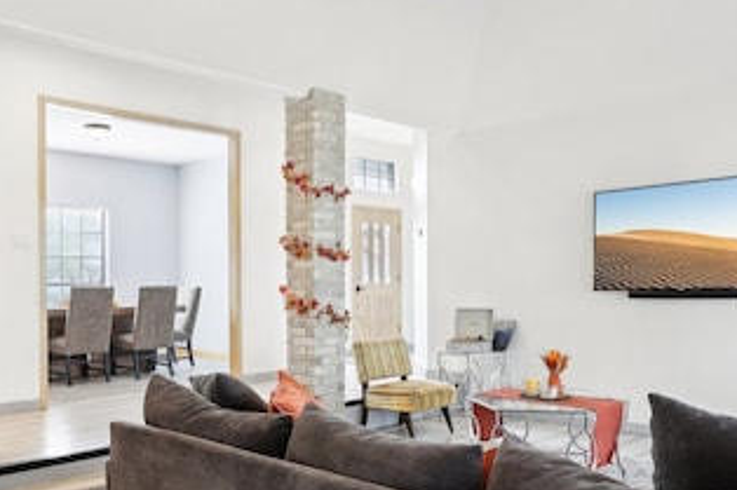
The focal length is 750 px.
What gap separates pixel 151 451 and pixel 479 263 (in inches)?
181

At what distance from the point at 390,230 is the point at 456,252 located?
2492mm

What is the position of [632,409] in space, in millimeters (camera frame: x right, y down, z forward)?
(2102, 1315, 5910)

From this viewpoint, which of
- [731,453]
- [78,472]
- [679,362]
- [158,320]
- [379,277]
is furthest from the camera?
[379,277]

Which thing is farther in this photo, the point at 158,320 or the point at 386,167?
the point at 386,167

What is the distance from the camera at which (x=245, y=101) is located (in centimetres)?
746

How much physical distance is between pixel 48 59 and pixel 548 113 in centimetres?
412

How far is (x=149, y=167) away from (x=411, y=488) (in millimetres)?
8582

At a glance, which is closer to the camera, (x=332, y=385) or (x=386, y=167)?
(x=332, y=385)

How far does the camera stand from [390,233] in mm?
9591

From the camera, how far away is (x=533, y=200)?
6643 mm

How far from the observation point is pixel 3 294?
5727 millimetres

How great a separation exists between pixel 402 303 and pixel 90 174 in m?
4.22

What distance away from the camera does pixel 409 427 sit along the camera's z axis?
5746mm

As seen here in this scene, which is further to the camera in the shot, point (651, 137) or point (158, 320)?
point (158, 320)

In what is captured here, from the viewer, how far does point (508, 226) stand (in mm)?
6823

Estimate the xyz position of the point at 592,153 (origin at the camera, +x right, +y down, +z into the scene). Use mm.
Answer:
(1861, -748, 6283)

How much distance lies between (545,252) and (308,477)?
4.72 metres

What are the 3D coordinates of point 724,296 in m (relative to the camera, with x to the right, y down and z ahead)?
(2.59, 0.38, 5.46)

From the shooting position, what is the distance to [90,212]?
9.45 metres

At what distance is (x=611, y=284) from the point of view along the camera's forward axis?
19.8ft

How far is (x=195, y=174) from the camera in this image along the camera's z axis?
9.87 meters

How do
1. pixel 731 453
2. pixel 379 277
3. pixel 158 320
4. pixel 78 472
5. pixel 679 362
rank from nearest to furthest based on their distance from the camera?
pixel 731 453 < pixel 78 472 < pixel 679 362 < pixel 158 320 < pixel 379 277
